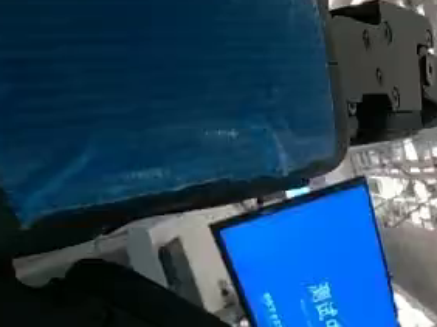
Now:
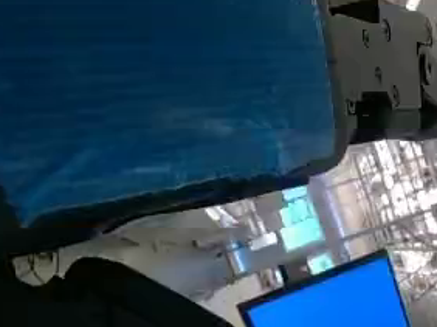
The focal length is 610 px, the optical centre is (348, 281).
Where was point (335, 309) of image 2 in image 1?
[309, 234]
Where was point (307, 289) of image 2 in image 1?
[282, 212]
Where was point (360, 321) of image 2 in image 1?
[334, 248]
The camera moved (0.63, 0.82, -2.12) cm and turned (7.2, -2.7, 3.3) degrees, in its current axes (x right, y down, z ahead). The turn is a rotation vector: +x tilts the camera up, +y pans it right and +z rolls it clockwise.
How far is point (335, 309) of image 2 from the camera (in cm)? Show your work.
In image 1: (309, 234)
Lens distortion: small
Corrected for the turn = (309, 234) rotated by (-7.2, 2.7, -3.3) degrees = (337, 312)
Parallax in y = 312 − 309 = 3 px, too small to triangulate
Estimated depth ≈ 136.4 cm
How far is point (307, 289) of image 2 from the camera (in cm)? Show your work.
In image 1: (282, 212)
Lens distortion: small
Corrected for the turn = (282, 212) rotated by (-7.2, 2.7, -3.3) degrees = (310, 292)
Parallax in x = 310 − 307 = 3 px, too small to triangulate
Estimated depth ≈ 135.0 cm
